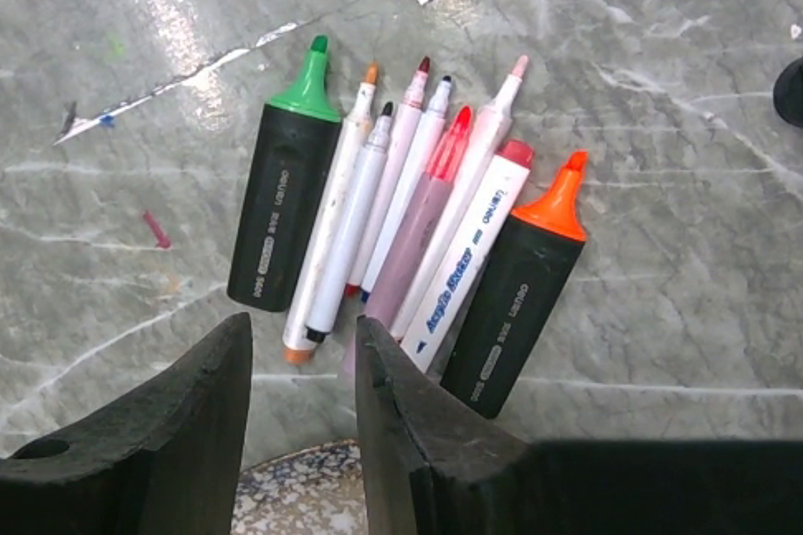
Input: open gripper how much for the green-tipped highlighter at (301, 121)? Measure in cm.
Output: Approx. 2.6 cm
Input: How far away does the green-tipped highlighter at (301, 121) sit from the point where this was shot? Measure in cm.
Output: Approx. 22.0 cm
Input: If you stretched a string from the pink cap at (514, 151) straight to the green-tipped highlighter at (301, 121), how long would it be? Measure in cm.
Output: Approx. 7.2 cm
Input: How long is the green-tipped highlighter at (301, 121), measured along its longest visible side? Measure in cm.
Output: Approx. 9.8 cm
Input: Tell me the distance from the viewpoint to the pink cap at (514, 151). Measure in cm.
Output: Approx. 21.8 cm
